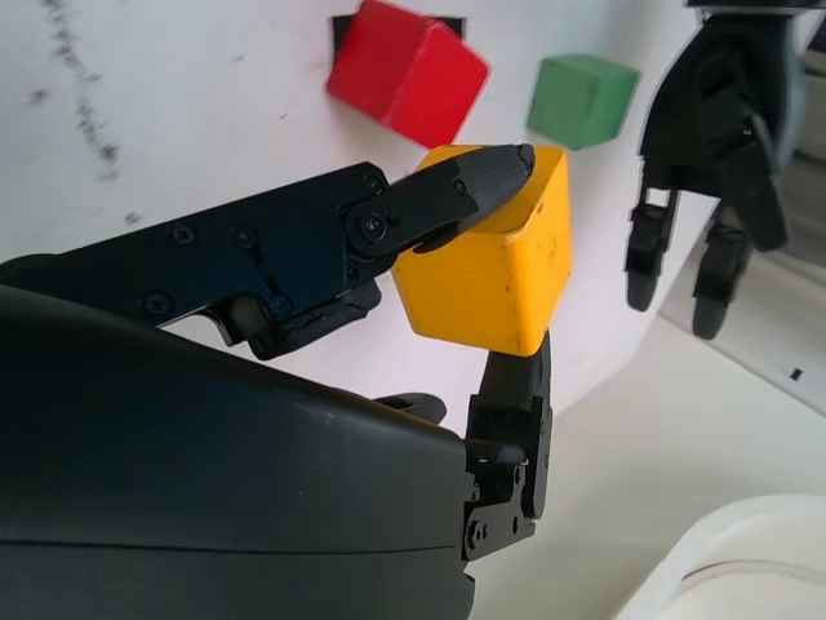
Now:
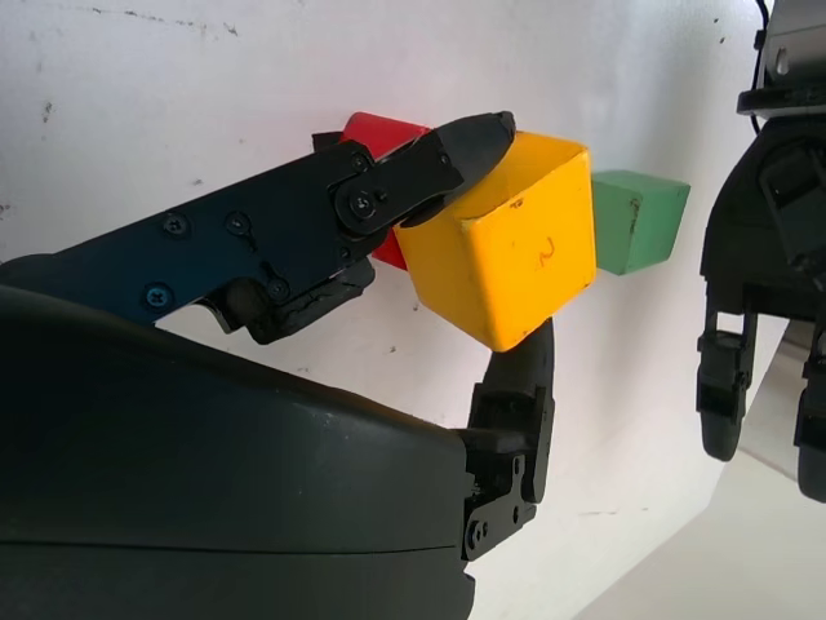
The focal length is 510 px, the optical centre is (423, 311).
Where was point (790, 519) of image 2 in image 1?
[695, 372]
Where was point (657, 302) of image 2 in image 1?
[603, 178]
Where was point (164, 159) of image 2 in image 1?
[217, 39]
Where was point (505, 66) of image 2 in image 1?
out of view
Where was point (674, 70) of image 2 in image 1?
out of view
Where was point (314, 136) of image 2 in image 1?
[333, 19]
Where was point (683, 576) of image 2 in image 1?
[604, 418]
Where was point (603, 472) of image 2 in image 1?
hidden
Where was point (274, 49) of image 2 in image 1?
out of view
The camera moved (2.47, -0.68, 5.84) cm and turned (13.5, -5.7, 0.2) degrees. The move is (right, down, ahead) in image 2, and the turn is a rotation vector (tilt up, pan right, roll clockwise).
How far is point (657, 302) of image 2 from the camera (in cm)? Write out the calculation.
Same point in image 1: (603, 178)
Lens distortion: small
Without the rotation = (603, 178) rotated by (-13.5, 5.7, -0.2) degrees = (655, 298)
Parallax in y = 298 - 302 = -4 px, too small to triangulate
Depth ≈ 42.0 cm
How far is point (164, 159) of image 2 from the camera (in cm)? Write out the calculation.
Same point in image 1: (217, 39)
Lens distortion: small
Without the rotation = (217, 39) rotated by (-13.5, 5.7, -0.2) degrees = (288, 185)
Parallax in x = 288 - 164 = 124 px
Pixels from centre = 288 - 423 = -135 px
Depth = (focal length * move right - pixels from centre * move ahead) / parallax = (510 * 2.47 - (-135) * 5.84) / 124 = (1259.7 - (-788.4)) / 124 = 2048.1 / 124 = 16.5 cm
